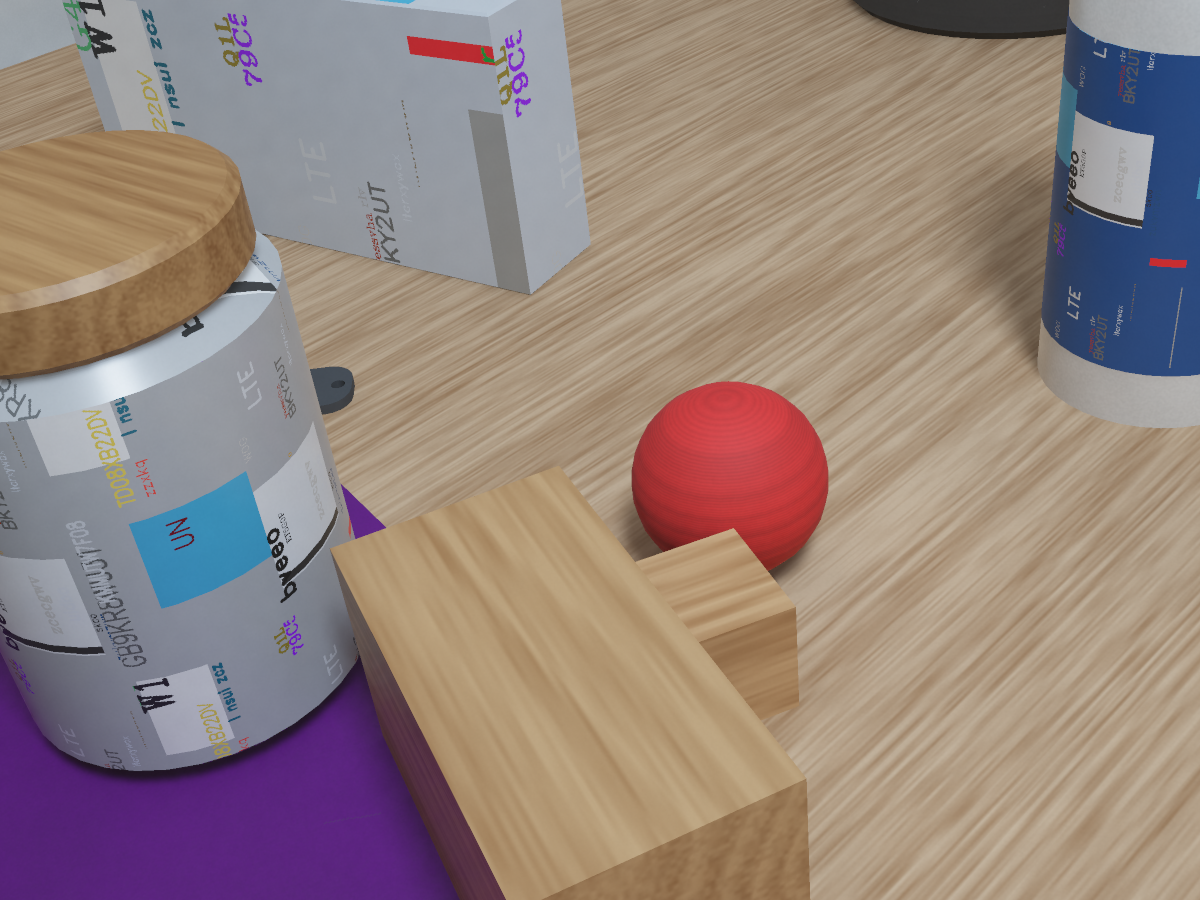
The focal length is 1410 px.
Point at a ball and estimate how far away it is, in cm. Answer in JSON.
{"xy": [731, 471], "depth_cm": 28.7}
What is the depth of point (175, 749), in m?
0.274
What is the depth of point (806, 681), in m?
0.287
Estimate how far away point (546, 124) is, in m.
0.412
